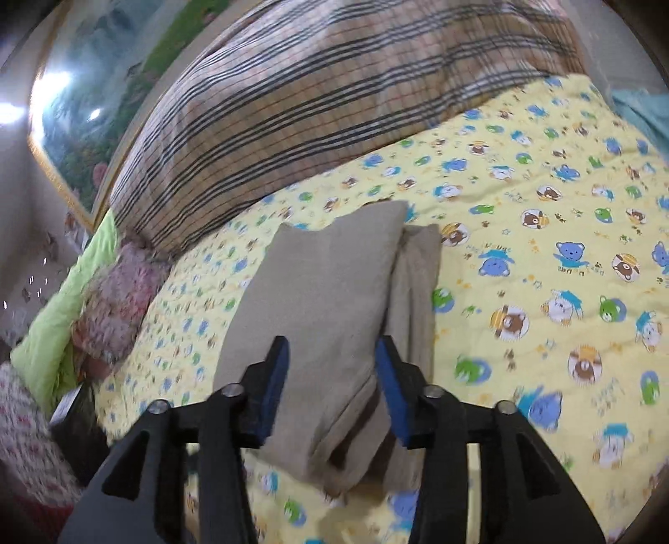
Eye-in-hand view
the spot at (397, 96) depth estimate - 14.1 inches
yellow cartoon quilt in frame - Yes
